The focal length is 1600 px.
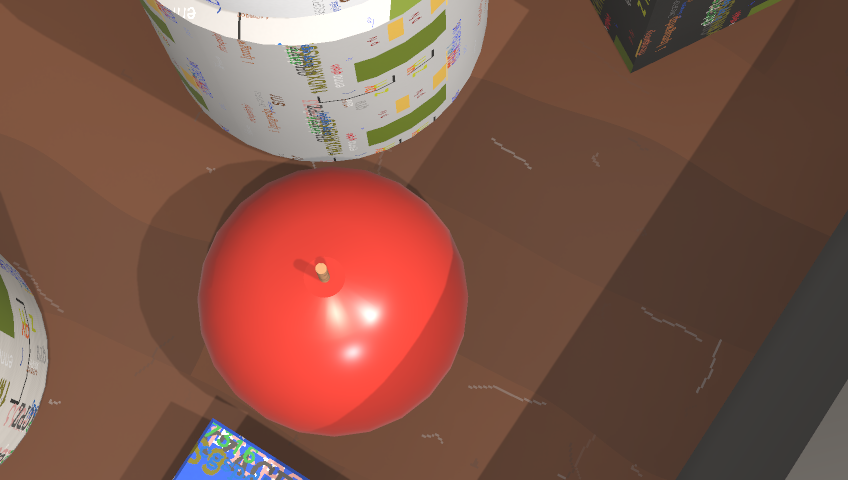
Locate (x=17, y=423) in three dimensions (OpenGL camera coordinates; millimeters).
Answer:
(-102, -46, -400)

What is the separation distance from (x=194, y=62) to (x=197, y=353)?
0.287 ft

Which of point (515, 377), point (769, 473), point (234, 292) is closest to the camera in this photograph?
point (769, 473)

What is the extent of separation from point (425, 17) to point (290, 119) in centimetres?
5.5

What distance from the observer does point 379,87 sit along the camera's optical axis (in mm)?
372

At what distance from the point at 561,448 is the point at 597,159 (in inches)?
3.08

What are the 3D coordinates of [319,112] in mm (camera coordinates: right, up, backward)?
(-25, 30, -380)

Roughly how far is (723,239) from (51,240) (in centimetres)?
17.9

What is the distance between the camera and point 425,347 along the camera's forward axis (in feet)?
1.21

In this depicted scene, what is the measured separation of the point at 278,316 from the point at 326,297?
1.2cm

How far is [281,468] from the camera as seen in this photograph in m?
0.39

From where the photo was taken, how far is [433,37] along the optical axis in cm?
36.2

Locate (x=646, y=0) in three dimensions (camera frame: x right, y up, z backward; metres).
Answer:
(0.054, 0.058, -0.387)

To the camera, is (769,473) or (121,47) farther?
(121,47)

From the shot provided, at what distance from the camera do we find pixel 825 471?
24.3 cm

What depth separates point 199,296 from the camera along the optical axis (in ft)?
1.26

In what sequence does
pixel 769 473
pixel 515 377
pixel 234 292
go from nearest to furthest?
pixel 769 473, pixel 234 292, pixel 515 377

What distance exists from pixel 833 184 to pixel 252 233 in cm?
16.1

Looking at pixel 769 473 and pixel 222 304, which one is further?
pixel 222 304

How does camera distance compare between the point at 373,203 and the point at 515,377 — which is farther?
the point at 515,377

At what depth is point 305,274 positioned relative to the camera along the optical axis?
14.25 inches

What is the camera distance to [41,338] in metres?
0.41

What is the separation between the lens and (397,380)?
1.210 ft
